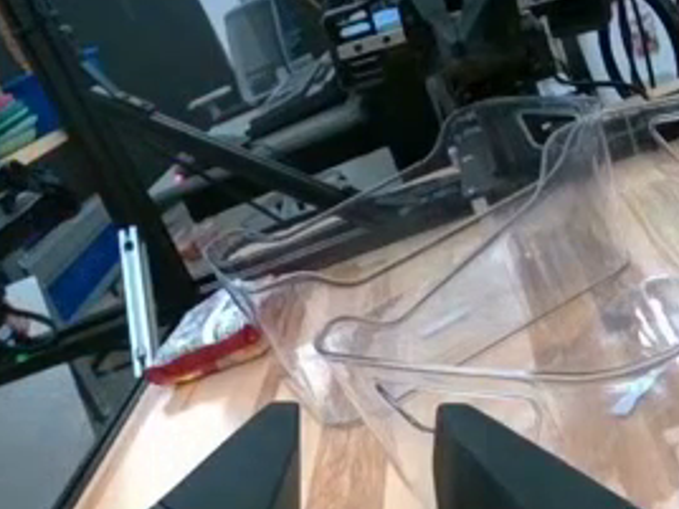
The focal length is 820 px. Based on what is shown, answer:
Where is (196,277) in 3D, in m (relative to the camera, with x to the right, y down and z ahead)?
(-0.149, 0.024, 0.831)

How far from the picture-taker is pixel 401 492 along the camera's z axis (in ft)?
1.365

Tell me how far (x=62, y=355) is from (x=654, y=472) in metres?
0.697

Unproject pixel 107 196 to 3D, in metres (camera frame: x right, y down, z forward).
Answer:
(-0.222, -0.055, 0.764)

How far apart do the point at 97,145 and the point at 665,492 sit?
56.9 centimetres

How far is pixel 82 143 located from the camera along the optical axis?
2.428ft

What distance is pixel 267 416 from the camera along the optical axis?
0.322 feet

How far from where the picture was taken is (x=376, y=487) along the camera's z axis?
429mm

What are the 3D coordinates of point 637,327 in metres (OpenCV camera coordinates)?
(0.164, 0.041, 0.465)

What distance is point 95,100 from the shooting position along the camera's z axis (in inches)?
28.79

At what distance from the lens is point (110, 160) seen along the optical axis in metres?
0.748

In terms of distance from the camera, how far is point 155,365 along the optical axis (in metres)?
0.682

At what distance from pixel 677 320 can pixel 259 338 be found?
0.344m

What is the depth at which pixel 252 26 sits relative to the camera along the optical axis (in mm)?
4107

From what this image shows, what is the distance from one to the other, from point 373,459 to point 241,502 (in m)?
0.393

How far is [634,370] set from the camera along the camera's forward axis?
1.355ft

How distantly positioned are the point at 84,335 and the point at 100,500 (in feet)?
1.193
